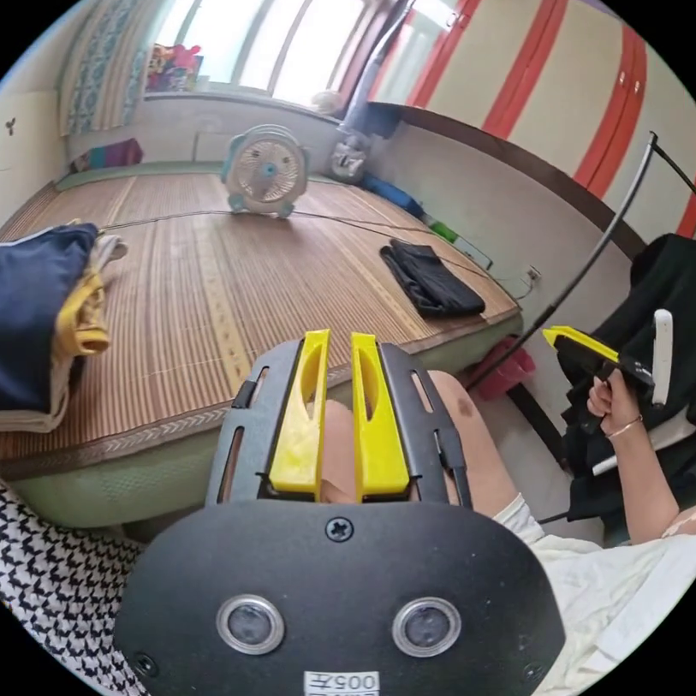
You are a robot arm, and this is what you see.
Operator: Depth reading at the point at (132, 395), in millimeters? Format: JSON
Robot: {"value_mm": 282}
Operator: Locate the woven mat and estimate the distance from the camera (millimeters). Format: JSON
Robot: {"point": [271, 272], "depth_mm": 593}
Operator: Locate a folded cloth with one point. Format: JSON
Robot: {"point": [431, 277]}
